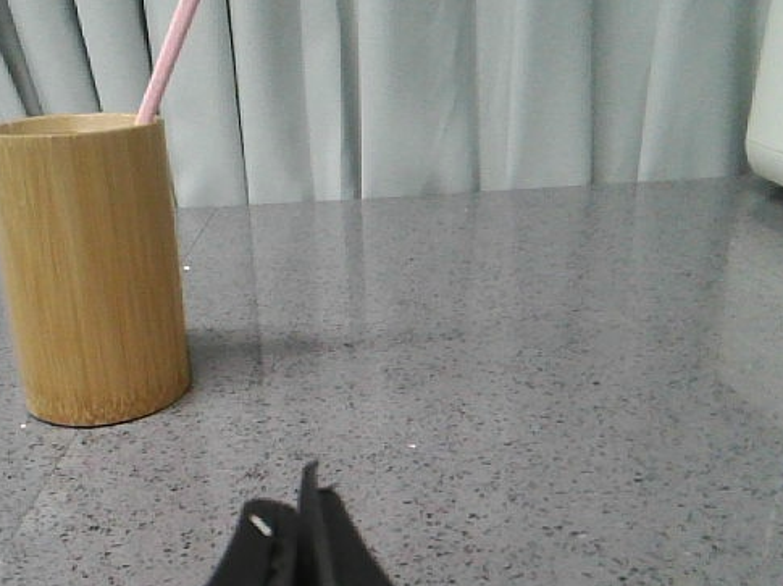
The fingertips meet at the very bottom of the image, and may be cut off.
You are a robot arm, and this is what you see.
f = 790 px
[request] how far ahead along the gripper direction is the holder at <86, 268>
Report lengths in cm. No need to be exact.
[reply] 23
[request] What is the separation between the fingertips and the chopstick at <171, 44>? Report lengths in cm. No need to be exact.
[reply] 27
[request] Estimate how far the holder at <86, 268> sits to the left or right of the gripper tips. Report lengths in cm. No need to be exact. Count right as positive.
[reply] -9
